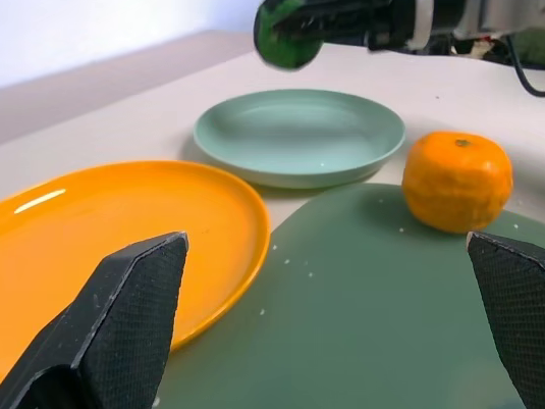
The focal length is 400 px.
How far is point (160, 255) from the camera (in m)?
0.085
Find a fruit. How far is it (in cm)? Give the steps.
Position in the image: (457, 183)
Edge pixels: (403, 174), (510, 191)
Span in the image = √((510 − 403)² + (191 − 174)²) = 108 px
Physical span ≈ 6.5 cm
Distance from the camera = focal length × physical span / span in the image = 400 × 6.5 / 108 = 24.1 cm
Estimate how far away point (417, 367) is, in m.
0.185
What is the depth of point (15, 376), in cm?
5.5
